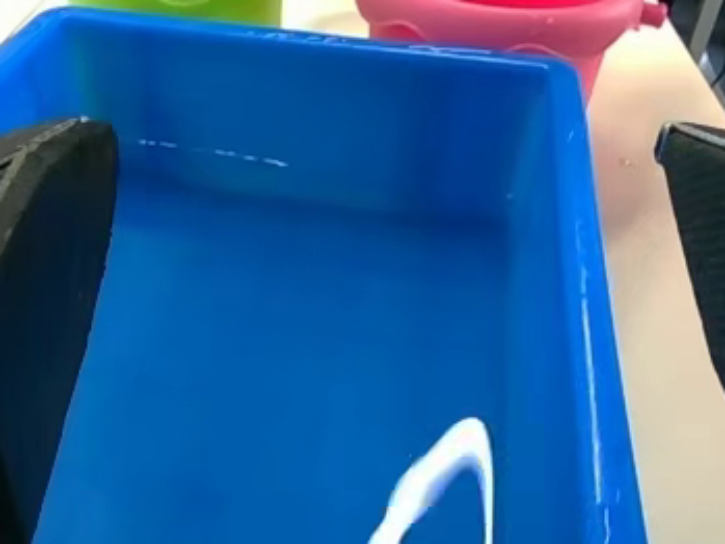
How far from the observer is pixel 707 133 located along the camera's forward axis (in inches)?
3.53

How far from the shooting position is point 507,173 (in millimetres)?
288

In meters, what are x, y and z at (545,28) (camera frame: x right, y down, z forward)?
(0.063, -0.085, 0.276)

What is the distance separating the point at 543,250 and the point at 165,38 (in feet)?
0.51

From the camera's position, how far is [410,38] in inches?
11.46

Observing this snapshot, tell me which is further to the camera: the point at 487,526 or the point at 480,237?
the point at 480,237

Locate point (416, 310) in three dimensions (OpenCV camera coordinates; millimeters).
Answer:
(17, 12, 267)

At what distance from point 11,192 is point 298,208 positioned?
24.3cm

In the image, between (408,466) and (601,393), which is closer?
(601,393)

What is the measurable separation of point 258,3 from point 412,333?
155 millimetres

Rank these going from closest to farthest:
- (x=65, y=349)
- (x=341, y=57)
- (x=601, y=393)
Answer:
(x=65, y=349)
(x=601, y=393)
(x=341, y=57)

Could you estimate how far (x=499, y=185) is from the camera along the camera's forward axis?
292mm

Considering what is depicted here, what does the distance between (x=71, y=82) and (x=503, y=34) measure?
0.519 feet

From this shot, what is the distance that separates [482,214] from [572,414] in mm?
143

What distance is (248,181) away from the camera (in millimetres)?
313

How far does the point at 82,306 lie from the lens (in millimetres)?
84

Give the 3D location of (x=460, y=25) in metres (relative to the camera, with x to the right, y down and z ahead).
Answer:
(0.034, -0.086, 0.278)

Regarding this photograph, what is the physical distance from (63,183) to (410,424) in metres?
0.17

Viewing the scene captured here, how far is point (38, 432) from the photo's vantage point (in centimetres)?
7.2

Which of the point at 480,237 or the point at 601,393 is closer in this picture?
the point at 601,393

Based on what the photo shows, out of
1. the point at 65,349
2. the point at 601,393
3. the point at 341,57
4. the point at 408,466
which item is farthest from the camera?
the point at 341,57

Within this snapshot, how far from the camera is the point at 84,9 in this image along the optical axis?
0.29 metres

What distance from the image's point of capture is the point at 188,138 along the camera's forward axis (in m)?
0.31
